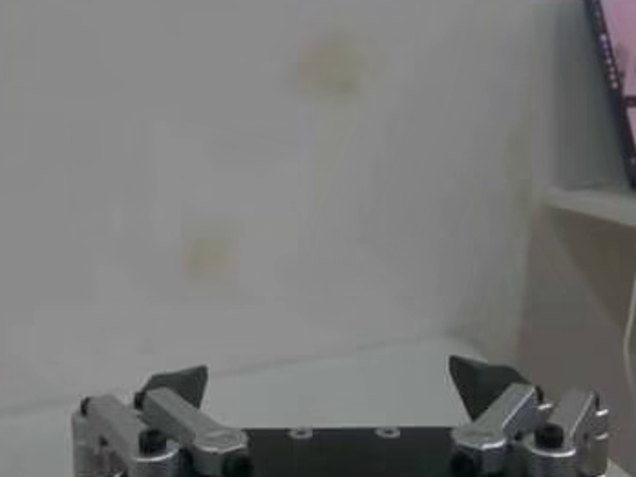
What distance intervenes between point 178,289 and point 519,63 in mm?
460

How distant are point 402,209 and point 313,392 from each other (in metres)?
0.227

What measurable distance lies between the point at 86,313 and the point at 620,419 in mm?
680

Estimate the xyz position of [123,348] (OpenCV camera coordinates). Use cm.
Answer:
(-21.0, 11.8, 64.3)

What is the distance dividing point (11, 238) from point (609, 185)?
67.2cm

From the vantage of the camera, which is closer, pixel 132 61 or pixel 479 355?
pixel 132 61

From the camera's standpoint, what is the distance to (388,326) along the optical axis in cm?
70.7

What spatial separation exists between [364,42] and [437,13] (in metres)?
0.089

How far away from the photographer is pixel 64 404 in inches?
24.77

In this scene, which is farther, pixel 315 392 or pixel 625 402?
pixel 625 402

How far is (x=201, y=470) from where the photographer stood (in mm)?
148

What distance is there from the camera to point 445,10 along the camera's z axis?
659 mm

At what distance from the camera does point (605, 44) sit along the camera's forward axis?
65.1 centimetres

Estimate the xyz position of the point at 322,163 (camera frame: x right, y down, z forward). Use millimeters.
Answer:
(4, -81, 657)

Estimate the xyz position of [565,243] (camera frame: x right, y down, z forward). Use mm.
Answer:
(301, 7, 741)

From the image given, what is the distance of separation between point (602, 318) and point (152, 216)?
0.565 meters

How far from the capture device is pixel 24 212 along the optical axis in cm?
59.8

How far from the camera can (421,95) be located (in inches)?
26.33

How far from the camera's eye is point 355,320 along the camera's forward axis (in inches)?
27.43

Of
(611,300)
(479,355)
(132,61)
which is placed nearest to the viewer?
(132,61)

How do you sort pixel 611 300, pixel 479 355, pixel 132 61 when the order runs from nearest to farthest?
pixel 132 61 → pixel 479 355 → pixel 611 300

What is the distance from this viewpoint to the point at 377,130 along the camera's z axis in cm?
66.5

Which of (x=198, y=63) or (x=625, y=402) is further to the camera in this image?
(x=625, y=402)
